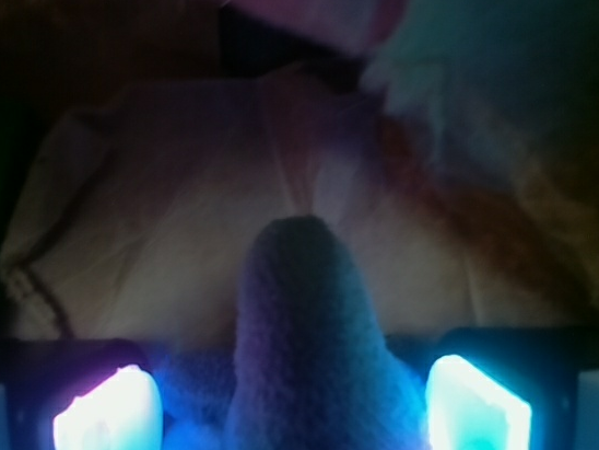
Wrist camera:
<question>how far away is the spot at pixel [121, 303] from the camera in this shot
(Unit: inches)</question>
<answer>It's 2.5 inches away.</answer>
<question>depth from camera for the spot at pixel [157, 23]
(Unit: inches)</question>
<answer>2.9 inches, roughly.</answer>
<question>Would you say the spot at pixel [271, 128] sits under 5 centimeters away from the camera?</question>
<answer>Nope</answer>
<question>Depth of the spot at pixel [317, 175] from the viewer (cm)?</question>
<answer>The depth is 8.0 centimeters.</answer>
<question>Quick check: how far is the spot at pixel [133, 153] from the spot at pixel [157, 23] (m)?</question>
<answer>approx 0.030 meters</answer>
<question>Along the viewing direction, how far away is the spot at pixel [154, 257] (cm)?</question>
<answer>Close to 6.7 centimeters.</answer>
